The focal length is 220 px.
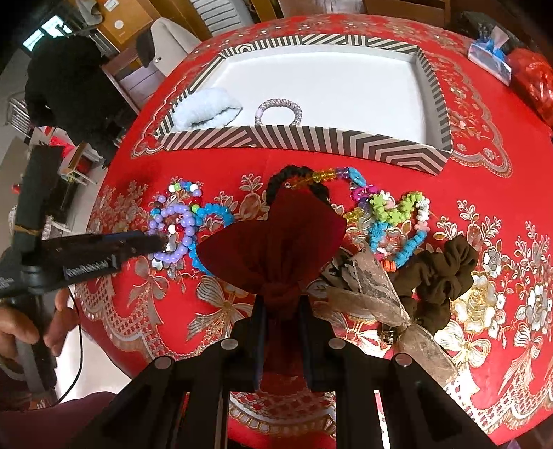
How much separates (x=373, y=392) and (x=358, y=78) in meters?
0.305

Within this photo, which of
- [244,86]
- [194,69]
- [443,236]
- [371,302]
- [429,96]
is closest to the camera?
[371,302]

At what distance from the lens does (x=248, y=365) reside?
0.065 m

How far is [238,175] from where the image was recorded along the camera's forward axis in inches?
8.43

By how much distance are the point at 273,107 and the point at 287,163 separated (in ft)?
0.294

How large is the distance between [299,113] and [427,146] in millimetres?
139

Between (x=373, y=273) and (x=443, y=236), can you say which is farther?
(x=443, y=236)

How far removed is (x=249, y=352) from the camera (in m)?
0.071

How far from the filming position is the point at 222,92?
0.742 ft

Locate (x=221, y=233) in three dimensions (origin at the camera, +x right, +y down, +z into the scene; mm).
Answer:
(-32, 5, 124)

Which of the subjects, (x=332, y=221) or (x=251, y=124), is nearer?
(x=332, y=221)

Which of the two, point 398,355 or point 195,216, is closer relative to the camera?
point 398,355

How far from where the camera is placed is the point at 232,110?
0.240 metres

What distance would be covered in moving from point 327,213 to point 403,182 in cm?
9.7

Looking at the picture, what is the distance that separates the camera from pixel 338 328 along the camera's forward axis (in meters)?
0.142

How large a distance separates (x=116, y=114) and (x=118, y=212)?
1.984 m

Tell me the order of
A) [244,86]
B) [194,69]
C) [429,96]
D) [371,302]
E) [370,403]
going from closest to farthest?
[370,403], [371,302], [429,96], [244,86], [194,69]

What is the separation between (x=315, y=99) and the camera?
22.1 centimetres

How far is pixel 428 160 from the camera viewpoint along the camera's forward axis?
0.464 feet

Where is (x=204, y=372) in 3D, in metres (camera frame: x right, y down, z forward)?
(-0.024, 0.048, 0.056)

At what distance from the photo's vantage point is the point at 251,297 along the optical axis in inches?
6.61

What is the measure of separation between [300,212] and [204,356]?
0.087 metres

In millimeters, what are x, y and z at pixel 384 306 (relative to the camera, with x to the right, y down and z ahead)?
(66, 49, 114)
